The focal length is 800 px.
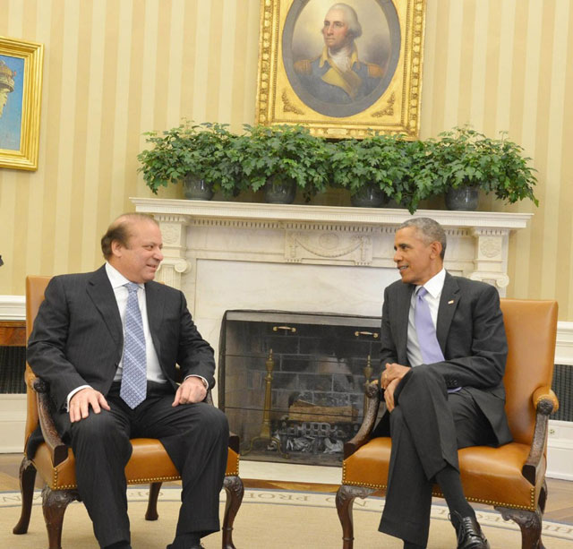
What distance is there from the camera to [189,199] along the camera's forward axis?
5.19m

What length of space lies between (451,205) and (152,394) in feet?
8.46

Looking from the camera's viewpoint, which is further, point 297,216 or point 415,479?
point 297,216

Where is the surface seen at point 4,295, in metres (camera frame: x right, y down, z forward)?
(-1.88, 0.14, 5.34)

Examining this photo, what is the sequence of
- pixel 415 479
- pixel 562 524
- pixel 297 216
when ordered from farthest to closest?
pixel 297 216 > pixel 562 524 > pixel 415 479

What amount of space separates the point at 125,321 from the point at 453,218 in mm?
2515

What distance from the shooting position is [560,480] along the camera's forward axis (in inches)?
198

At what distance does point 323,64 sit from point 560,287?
2.17m

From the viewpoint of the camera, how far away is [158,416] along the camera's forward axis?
10.2ft

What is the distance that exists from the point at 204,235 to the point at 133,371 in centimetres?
229

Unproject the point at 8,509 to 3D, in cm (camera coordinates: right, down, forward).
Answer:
(-133, 112, 383)

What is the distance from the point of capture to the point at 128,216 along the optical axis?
3301 millimetres

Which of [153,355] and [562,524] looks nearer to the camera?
[153,355]

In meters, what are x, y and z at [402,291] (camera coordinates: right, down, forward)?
(0.51, 0.07, 3.49)

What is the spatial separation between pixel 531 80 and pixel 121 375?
358 cm

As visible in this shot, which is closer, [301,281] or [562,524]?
[562,524]

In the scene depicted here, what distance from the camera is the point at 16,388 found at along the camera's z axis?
17.3ft

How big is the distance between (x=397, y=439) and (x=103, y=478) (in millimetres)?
1071

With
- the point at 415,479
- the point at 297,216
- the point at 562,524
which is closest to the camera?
the point at 415,479

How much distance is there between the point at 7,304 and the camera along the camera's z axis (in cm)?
529

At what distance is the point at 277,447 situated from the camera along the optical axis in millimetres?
5223

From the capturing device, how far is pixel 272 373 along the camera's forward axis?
5.25 meters

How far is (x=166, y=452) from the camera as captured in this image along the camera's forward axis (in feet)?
9.75
